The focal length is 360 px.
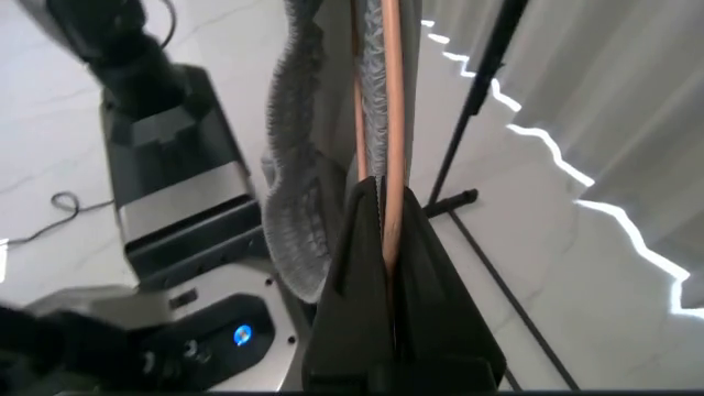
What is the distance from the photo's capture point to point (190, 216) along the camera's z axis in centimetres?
37.3

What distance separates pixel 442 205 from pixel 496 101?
654 mm

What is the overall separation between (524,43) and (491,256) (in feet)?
2.842

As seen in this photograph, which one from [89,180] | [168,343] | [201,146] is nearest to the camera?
[168,343]

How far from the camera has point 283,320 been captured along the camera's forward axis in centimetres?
32.4

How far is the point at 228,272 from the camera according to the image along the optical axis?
35.1 cm

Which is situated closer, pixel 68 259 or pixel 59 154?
pixel 68 259

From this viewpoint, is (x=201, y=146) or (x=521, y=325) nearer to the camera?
(x=201, y=146)

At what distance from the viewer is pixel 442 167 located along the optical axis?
39.56 inches

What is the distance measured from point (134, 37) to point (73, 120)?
1.300 m

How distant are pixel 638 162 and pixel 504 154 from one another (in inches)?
16.56

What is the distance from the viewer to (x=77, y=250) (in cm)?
107.1

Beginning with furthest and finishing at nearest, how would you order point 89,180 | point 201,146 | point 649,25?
point 89,180 > point 649,25 > point 201,146

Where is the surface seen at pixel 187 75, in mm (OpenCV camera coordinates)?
(-219, -167, 480)

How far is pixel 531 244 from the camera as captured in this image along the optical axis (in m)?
1.165

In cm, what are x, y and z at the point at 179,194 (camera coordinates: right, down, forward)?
(-18.5, -0.4, 38.8)

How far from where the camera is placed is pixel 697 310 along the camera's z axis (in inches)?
40.33

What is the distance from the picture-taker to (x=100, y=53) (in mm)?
370

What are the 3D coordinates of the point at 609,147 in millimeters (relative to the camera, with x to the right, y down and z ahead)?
(892, -171, 1198)

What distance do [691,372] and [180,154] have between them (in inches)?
53.52

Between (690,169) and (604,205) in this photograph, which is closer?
(690,169)

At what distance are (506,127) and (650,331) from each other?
0.850m

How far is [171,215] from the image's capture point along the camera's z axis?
0.375 meters
